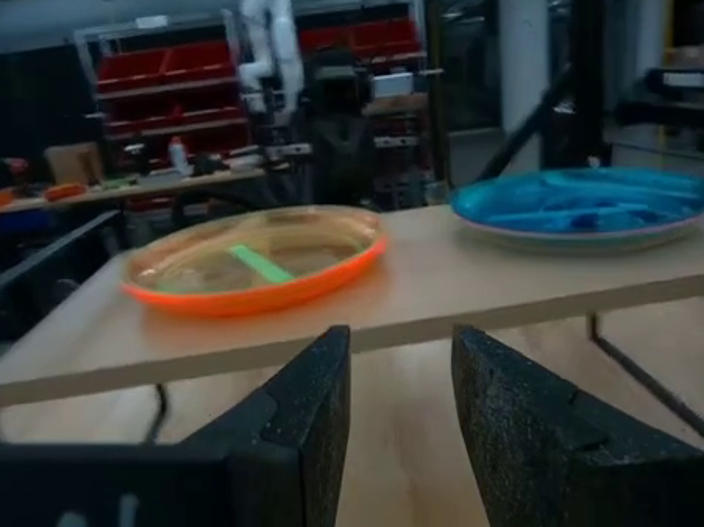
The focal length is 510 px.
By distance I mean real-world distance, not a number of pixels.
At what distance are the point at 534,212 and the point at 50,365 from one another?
293 mm

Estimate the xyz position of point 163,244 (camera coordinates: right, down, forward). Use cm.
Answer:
(-12.3, -1.3, 33.4)

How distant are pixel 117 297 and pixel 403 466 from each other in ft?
0.688

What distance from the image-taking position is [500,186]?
1.232 feet

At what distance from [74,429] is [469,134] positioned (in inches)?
189.02

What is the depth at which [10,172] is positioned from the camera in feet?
10.554

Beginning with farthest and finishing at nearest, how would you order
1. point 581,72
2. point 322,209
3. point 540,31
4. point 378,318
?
point 540,31
point 581,72
point 322,209
point 378,318

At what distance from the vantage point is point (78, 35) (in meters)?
4.018

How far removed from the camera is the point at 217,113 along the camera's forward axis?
3.837 meters

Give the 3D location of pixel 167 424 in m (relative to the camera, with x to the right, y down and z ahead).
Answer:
(-0.147, 0.129, 0.405)

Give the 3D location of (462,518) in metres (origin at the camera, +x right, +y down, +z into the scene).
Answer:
(0.064, 0.148, 0.288)

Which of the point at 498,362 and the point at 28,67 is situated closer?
the point at 498,362

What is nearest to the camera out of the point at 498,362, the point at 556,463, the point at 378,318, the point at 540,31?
the point at 556,463

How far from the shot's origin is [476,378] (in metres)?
0.089

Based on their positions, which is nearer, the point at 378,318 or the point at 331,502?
the point at 331,502

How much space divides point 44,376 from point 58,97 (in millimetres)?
4398

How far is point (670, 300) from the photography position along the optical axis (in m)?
0.230

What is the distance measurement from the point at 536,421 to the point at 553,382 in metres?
0.011

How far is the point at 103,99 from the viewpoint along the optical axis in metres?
3.830

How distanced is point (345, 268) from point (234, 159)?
3271mm

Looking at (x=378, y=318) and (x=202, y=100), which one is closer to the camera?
(x=378, y=318)

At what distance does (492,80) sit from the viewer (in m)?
4.564

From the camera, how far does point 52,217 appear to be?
2.992m
